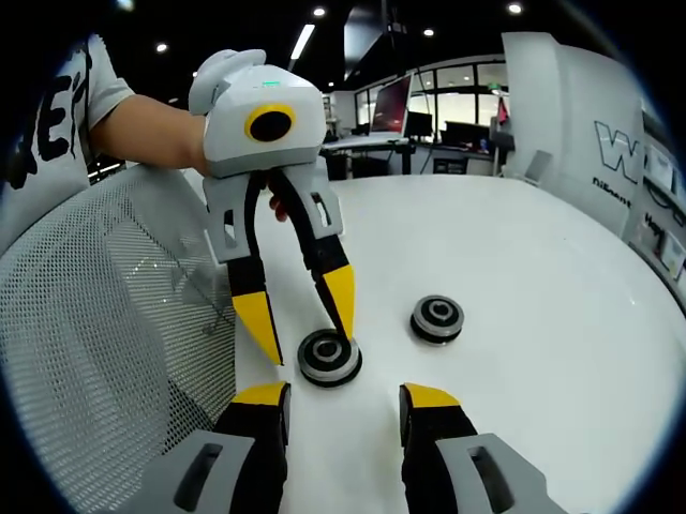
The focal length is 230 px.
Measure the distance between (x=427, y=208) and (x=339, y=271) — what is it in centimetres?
32.7

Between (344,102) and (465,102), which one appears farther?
(344,102)

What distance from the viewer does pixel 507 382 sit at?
0.12 metres

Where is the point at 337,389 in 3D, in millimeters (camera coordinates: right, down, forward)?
(-6, 79, 139)

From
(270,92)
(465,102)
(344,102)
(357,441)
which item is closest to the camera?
(270,92)

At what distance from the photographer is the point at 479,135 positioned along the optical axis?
2.02 m

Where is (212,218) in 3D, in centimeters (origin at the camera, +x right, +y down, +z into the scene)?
(-8.4, -3.4, 12.3)

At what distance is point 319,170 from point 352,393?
0.16 metres

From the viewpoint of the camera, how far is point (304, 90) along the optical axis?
93 mm

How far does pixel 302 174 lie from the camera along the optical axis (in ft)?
0.48

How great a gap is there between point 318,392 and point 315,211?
12.1 centimetres

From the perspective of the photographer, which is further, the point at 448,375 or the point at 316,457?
the point at 448,375

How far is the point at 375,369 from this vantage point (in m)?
0.15

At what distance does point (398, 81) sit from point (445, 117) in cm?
320.5

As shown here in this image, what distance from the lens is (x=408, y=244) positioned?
0.950ft

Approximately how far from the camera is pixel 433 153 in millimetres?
1656

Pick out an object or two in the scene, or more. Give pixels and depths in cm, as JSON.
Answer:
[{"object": "monitor", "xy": [391, 104], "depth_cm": 61.1}]

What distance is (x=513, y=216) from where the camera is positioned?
0.39 m
